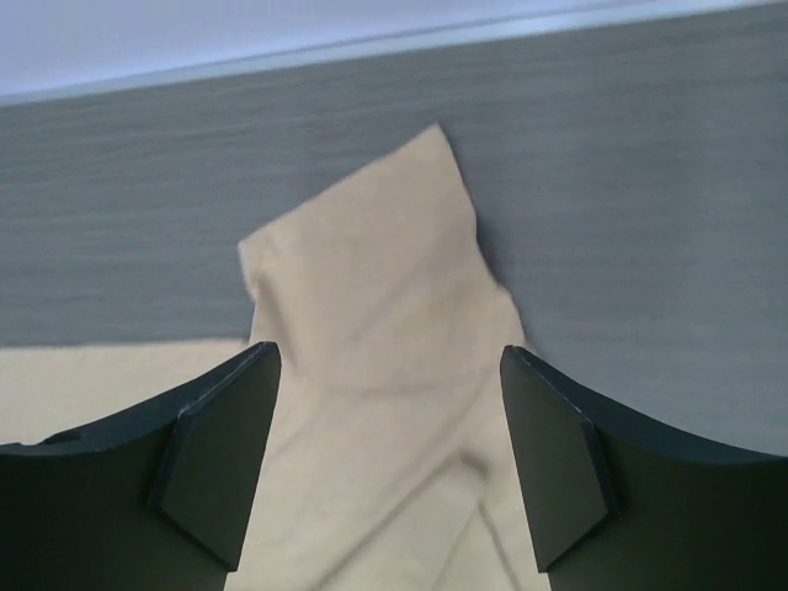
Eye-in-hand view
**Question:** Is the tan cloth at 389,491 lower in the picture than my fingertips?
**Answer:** yes

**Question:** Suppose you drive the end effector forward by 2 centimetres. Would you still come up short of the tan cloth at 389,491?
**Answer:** yes

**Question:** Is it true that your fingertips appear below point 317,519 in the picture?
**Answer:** no

